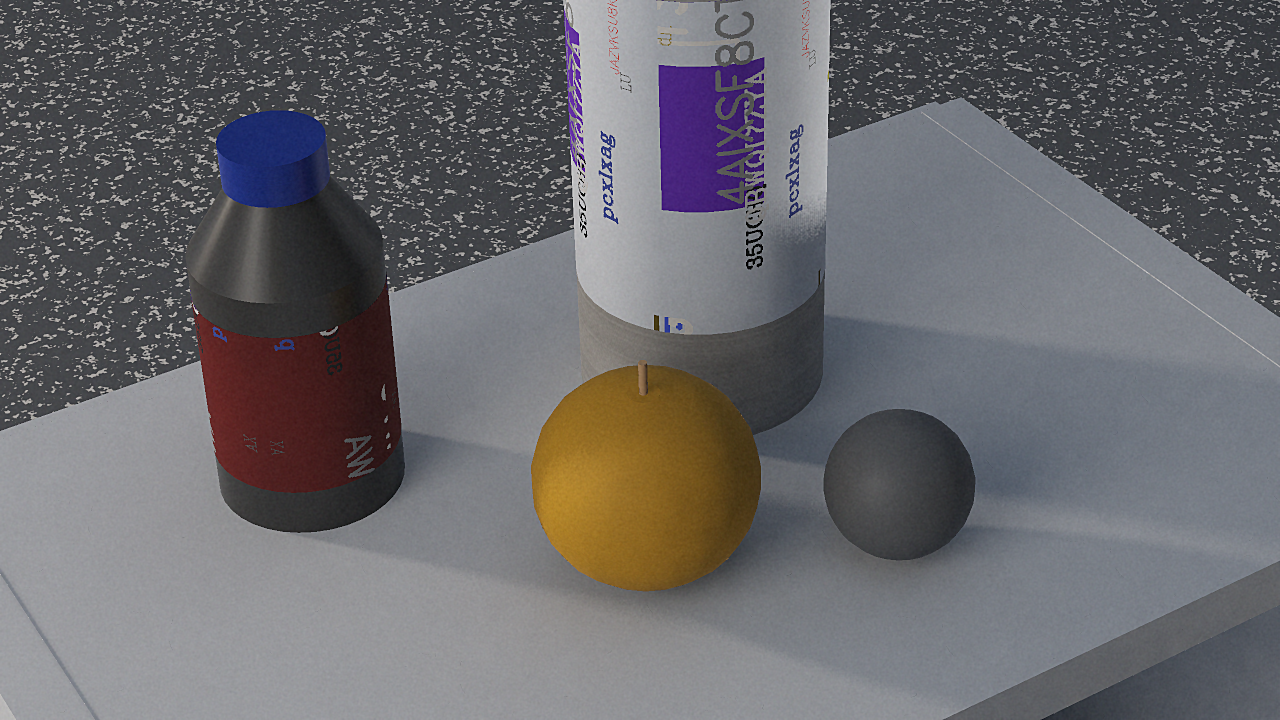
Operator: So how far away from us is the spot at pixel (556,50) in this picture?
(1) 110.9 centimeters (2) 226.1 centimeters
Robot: 2
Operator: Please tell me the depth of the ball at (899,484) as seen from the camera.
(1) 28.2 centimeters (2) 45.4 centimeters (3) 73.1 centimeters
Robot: 3
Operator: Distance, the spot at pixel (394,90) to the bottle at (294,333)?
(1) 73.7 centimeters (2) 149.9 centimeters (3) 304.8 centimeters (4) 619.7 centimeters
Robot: 2
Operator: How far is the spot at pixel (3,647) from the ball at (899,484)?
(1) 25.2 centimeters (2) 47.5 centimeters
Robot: 1
